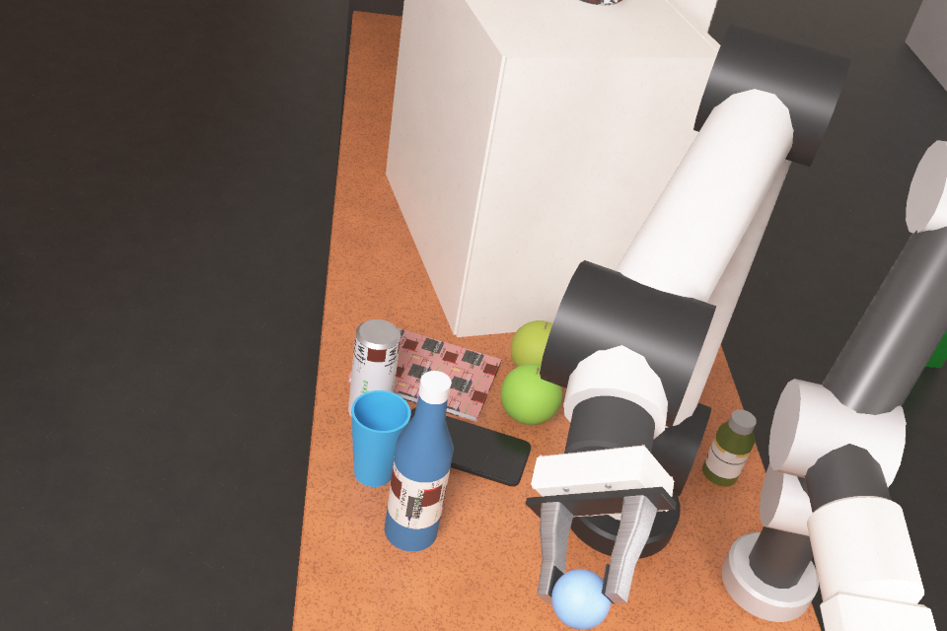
| distance from the bottle at (730, 449) to the point at (372, 458) | 1.4 feet |
| the cup at (374, 443) depth | 3.7 feet |
| the bottle at (730, 449) depth | 4.1 feet |
| more distant of the can at (374, 358) / the point at (105, 59) | the point at (105, 59) |
| the point at (448, 93) depth from viewpoint | 4.5 feet |
